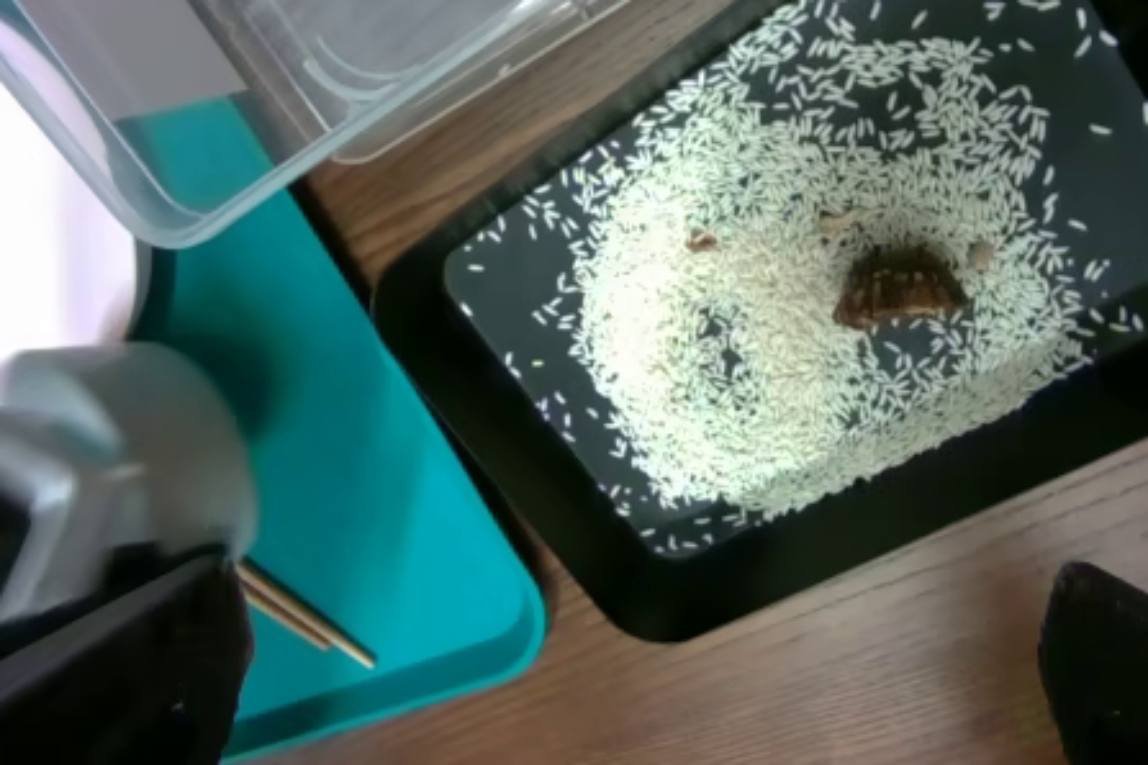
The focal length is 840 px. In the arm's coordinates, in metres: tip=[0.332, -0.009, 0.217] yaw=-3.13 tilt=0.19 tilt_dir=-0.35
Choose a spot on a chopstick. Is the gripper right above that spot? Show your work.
Chopstick: pixel (278, 607)
Where the gripper would land: (752, 181)
Gap right in the image ≈ -0.223 m
Gap up in the image ≈ -0.223 m
Image right, in the arm's axes = (cos(yaw), sin(yaw)) = (cos(-3.13), sin(-3.13)) = (-1.000, -0.012)
Image up, in the arm's axes = (-sin(yaw), cos(yaw)) = (0.012, -1.000)
Move = gap right * image right + gap up * image up = -0.223 * (-1.000, -0.012) + (-0.223) * (0.012, -1.000) = (0.220, 0.226) m
Goal = tip + move = (0.332, -0.009) + (0.220, 0.226) = (0.552, 0.217) m
Distance to move = sqrt(0.220^2 + 0.226^2) = 0.315 m
Lined up (within 0.02 m)? 0.315 >= 0.02, so no
